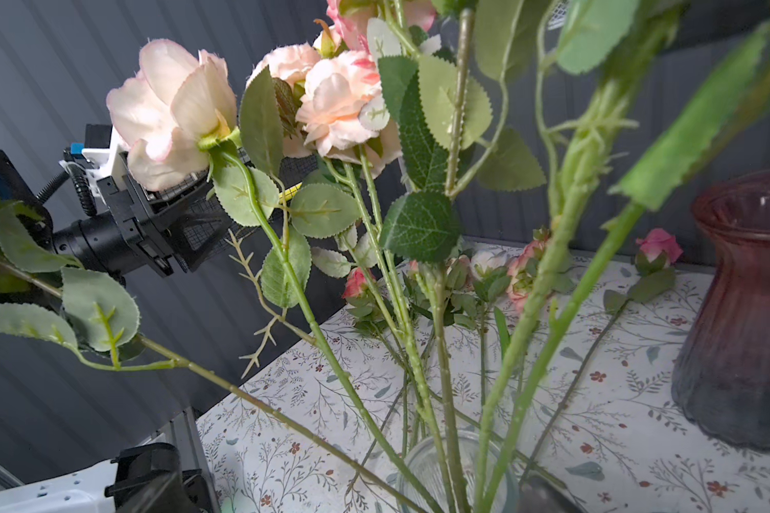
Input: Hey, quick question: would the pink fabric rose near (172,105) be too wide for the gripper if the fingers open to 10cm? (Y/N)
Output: N
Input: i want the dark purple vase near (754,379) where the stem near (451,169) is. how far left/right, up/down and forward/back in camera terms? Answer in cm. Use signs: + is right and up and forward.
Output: (-28.0, 12.1, -11.2)
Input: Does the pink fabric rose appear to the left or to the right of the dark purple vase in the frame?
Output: left
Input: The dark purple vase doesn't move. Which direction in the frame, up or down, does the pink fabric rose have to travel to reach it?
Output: down
